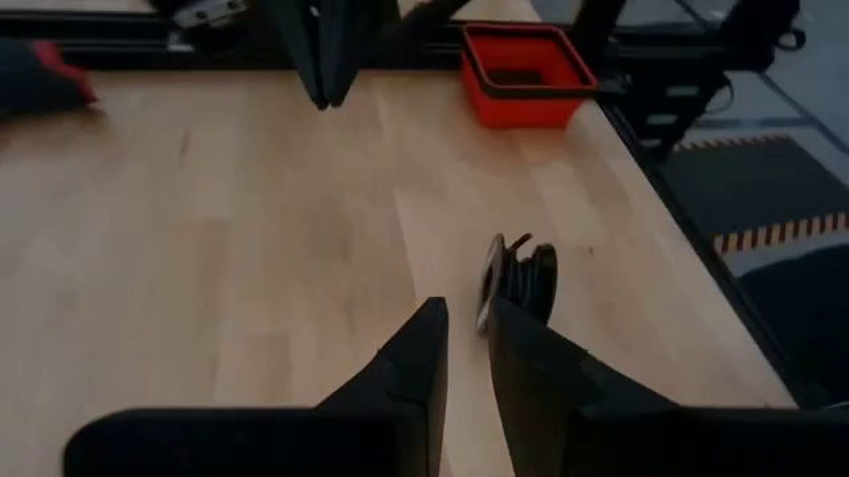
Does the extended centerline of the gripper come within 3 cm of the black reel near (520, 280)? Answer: no
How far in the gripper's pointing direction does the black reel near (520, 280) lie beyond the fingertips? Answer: 13.5 cm
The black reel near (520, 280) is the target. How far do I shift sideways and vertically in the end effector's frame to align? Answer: right 4.4 cm and down 5.2 cm
